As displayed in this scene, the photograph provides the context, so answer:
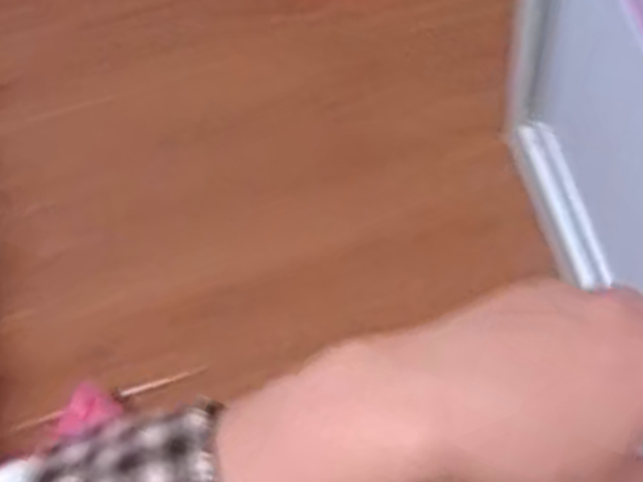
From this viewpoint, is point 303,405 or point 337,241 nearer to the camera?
point 303,405

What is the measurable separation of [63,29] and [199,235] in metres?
0.491

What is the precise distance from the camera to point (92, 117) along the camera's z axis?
169.0 centimetres

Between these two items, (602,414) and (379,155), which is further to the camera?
(379,155)

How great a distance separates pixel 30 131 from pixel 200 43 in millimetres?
311

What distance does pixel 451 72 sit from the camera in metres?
1.679

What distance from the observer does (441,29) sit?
1.719 metres

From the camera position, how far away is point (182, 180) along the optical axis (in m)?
1.662

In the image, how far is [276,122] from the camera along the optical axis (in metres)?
1.689

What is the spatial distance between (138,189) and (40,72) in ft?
0.994

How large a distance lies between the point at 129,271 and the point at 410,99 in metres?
0.521

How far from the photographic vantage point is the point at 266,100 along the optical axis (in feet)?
5.582

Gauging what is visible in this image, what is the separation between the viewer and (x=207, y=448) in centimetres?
30.1

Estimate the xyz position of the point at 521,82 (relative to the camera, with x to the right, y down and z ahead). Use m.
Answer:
(0.274, -0.219, 1.377)

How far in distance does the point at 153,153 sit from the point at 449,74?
0.495 meters

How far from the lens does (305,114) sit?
5.542 ft

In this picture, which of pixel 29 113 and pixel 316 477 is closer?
pixel 316 477

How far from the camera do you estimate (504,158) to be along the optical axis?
1583mm

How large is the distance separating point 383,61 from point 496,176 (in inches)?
11.69

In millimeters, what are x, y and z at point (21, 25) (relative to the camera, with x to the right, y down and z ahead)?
(-526, -384, 1869)

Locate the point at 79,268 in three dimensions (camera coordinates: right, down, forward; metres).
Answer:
(-0.364, 0.040, 1.621)
